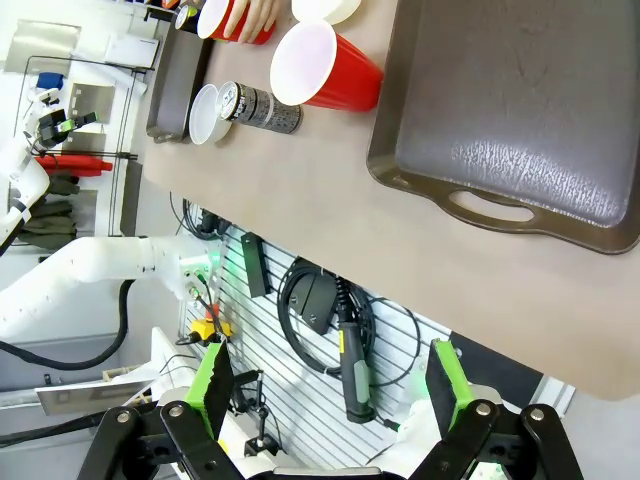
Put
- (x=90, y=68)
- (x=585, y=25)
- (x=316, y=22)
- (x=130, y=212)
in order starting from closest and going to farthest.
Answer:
(x=585, y=25), (x=316, y=22), (x=90, y=68), (x=130, y=212)

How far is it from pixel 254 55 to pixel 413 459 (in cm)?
65.6

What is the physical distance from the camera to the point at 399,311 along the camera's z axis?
0.57 metres

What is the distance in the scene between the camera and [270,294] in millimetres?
795

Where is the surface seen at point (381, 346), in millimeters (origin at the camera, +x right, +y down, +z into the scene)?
(96, 167, 595)

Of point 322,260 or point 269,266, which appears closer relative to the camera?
point 322,260

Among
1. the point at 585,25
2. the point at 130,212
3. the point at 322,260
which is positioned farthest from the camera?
the point at 130,212

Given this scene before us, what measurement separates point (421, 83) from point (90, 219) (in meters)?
4.40

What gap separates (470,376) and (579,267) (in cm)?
26.3

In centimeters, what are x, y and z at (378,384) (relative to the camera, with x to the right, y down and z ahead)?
(9.3, 23.6, 59.5)

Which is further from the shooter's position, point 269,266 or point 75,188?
point 75,188

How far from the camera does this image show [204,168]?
70.1 cm

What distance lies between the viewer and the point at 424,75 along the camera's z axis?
0.35 m

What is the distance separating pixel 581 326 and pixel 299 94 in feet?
1.15

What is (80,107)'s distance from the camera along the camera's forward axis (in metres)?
3.15

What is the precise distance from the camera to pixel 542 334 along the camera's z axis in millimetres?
288

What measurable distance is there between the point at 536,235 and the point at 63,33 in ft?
14.54

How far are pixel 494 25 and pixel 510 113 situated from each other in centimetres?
9.9

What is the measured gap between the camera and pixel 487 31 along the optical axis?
0.976ft

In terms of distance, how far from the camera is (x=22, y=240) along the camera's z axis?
295.8 centimetres

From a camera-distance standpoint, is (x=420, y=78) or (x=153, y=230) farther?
(x=153, y=230)

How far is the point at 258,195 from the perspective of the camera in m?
0.57

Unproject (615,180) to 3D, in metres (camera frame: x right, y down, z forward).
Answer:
(0.243, -0.057, 0.232)
